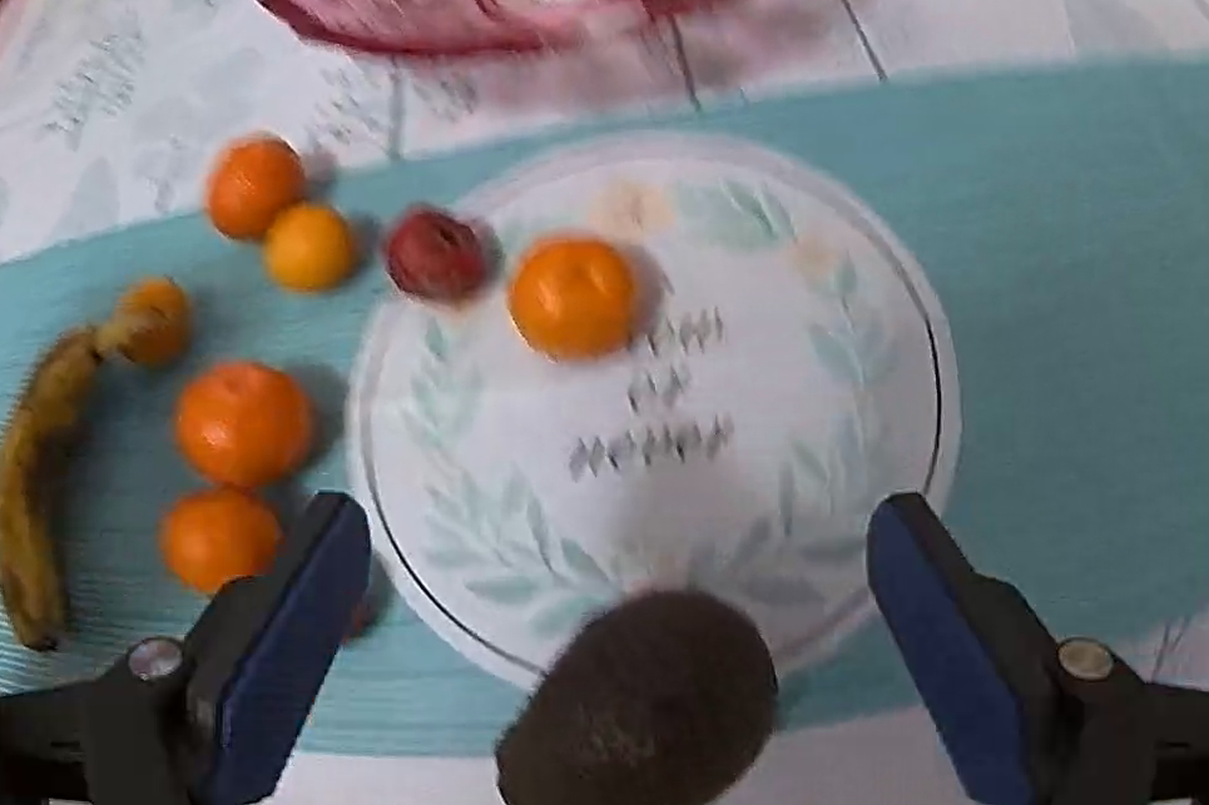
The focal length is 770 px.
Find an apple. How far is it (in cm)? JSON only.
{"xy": [437, 261], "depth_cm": 25.0}
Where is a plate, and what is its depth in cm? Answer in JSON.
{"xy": [786, 384], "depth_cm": 23.8}
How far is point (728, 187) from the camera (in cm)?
27.9
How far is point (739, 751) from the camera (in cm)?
15.2
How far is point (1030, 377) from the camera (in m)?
0.225
